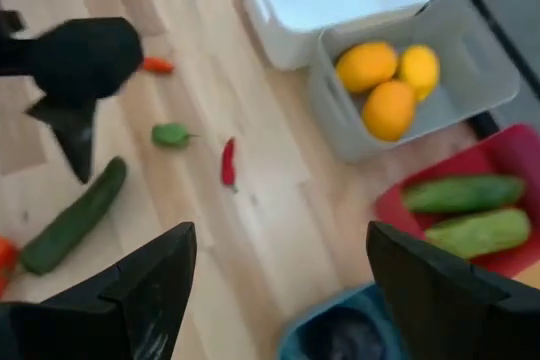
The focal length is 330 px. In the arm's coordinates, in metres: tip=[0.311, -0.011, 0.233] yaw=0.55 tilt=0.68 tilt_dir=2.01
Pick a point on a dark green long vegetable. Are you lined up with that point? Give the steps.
Dark green long vegetable: at (62, 235)
Going straight down, the gripper lands at: (239, 273)
Offset right in the image ≈ -0.163 m
Offset up in the image ≈ 0.028 m
Image right, in the arm's axes = (cos(yaw), sin(yaw)) = (cos(0.55), sin(0.55)) = (0.853, 0.523)
Image up, in the arm's axes = (-sin(yaw), cos(yaw)) = (-0.523, 0.853)
Move = offset right × image right + offset up × image up = -0.163 × (0.853, 0.523) + 0.028 × (-0.523, 0.853) = (-0.154, -0.061) m
Target = tip + move = (0.311, -0.011) + (-0.154, -0.061) = (0.157, -0.072) m
Length of the move = √((-0.154)² + (-0.061)²) = 0.166 m
Lined up (within 0.02 m)? 0.166 ≥ 0.02, so no
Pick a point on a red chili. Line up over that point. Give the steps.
Red chili: at (229, 175)
Going straight down, the gripper lands at: (239, 273)
Offset right in the image ≈ -0.014 m
Offset up in the image ≈ 0.100 m
Image right, in the arm's axes = (cos(yaw), sin(yaw)) = (cos(0.55), sin(0.55)) = (0.853, 0.523)
Image up, in the arm's axes = (-sin(yaw), cos(yaw)) = (-0.523, 0.853)
Move = offset right × image right + offset up × image up = -0.014 × (0.853, 0.523) + 0.100 × (-0.523, 0.853) = (-0.064, 0.078) m
Target = tip + move = (0.311, -0.011) + (-0.064, 0.078) = (0.247, 0.067) m
Length of the move = √((-0.064)² + 0.078²) = 0.101 m
Lined up before the move (within 0.02 m)? 0.101 ≥ 0.02, so no
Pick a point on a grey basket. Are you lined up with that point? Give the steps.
Grey basket: at (478, 86)
Going straight down, the gripper lands at: (239, 273)
Offset right in the image ≈ 0.275 m
Offset up in the image ≈ 0.213 m
Image right, in the arm's axes = (cos(yaw), sin(yaw)) = (cos(0.55), sin(0.55)) = (0.853, 0.523)
Image up, in the arm's axes = (-sin(yaw), cos(yaw)) = (-0.523, 0.853)
Move = offset right × image right + offset up × image up = 0.275 × (0.853, 0.523) + 0.213 × (-0.523, 0.853) = (0.123, 0.326) m
Target = tip + move = (0.311, -0.011) + (0.123, 0.326) = (0.434, 0.315) m
Length of the move = √(0.123² + 0.326²) = 0.348 m
Lined up (within 0.02 m)? 0.348 ≥ 0.02, so no
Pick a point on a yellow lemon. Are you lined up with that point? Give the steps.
Yellow lemon: at (366, 64)
Going straight down, the gripper lands at: (239, 273)
Offset right in the image ≈ 0.133 m
Offset up in the image ≈ 0.223 m
Image right, in the arm's axes = (cos(yaw), sin(yaw)) = (cos(0.55), sin(0.55)) = (0.853, 0.523)
Image up, in the arm's axes = (-sin(yaw), cos(yaw)) = (-0.523, 0.853)
Move = offset right × image right + offset up × image up = 0.133 × (0.853, 0.523) + 0.223 × (-0.523, 0.853) = (-0.003, 0.260) m
Target = tip + move = (0.311, -0.011) + (-0.003, 0.260) = (0.308, 0.249) m
Length of the move = √((-0.003)² + 0.260²) = 0.260 m
Lined up (within 0.02 m)? 0.260 ≥ 0.02, so no
